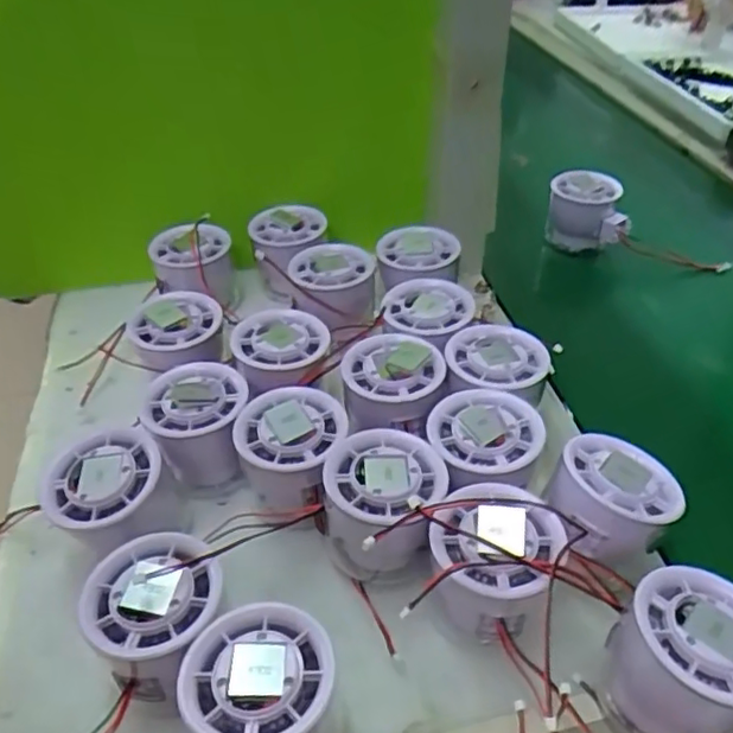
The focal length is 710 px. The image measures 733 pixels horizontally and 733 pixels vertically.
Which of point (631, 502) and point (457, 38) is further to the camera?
point (457, 38)

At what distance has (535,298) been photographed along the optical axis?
0.688 meters

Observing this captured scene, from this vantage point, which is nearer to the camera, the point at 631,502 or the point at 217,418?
the point at 631,502

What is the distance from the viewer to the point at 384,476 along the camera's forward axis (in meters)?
0.331

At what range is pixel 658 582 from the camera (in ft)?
0.937

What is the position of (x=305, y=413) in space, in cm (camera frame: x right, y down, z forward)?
(-3.2, 2.4, 36.6)

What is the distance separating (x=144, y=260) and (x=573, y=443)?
399mm

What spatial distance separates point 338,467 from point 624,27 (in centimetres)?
110.6

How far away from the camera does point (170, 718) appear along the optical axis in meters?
0.301

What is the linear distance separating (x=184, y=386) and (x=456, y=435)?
0.489 ft

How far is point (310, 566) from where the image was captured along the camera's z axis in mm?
357

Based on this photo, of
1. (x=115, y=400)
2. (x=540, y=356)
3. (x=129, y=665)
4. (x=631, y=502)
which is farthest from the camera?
(x=115, y=400)

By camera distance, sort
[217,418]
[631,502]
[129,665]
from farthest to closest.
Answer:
[217,418]
[631,502]
[129,665]

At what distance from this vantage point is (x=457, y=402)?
0.371m

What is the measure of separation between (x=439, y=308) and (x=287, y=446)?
143mm

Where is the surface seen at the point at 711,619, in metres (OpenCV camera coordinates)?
(0.133, 0.098, 0.273)

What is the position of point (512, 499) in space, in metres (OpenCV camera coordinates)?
(0.064, 0.059, 0.310)

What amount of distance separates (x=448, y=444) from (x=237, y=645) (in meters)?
0.141

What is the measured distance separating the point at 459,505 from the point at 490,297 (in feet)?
0.888

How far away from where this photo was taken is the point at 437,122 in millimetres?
515

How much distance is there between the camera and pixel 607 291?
62.3 cm

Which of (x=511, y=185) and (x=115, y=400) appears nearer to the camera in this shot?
(x=115, y=400)

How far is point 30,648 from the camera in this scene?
325 millimetres
